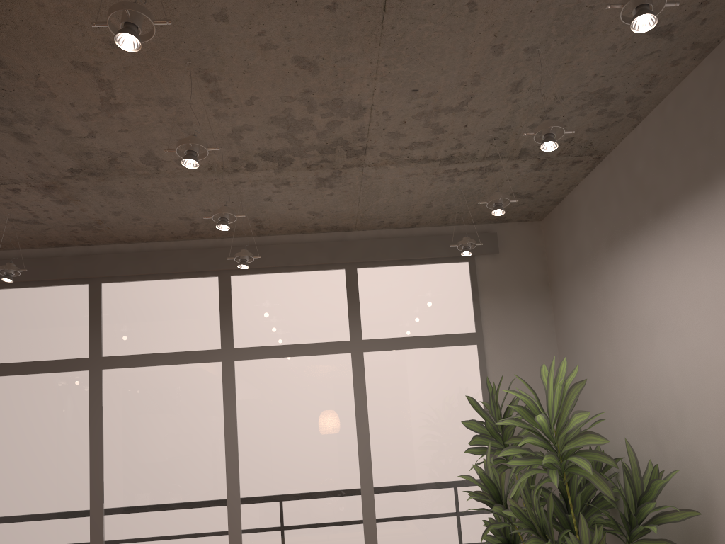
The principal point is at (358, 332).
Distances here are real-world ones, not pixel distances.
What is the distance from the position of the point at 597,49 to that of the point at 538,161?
3.97ft

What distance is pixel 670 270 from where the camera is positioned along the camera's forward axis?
133 inches

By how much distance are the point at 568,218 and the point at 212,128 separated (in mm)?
2735

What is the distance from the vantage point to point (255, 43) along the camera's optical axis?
2602 millimetres

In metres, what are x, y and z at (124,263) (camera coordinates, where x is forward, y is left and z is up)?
(4.96, 1.85, 0.55)

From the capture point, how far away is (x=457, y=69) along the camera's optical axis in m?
2.90

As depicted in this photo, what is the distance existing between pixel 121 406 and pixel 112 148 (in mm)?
2165

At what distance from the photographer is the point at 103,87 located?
112 inches

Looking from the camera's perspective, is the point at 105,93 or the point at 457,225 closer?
the point at 105,93

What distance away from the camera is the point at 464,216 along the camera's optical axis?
497 centimetres

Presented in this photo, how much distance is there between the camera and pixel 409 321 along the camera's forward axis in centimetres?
503

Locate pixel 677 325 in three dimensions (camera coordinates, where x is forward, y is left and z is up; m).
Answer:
(3.33, -1.71, 0.04)

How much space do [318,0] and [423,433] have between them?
332 centimetres

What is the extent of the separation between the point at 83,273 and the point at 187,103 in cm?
241

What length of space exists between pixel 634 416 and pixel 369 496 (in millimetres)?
2004

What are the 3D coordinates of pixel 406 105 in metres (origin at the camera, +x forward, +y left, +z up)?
(3.19, -0.25, 1.16)

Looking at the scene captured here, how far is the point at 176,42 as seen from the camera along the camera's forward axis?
256 centimetres

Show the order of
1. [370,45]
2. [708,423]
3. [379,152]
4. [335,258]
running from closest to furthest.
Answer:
[370,45] → [708,423] → [379,152] → [335,258]

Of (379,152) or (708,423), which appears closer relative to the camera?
(708,423)

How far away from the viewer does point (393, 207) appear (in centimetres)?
465

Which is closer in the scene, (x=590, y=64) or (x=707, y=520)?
(x=590, y=64)

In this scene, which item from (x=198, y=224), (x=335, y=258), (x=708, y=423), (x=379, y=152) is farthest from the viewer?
(x=335, y=258)

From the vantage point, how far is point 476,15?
2530mm
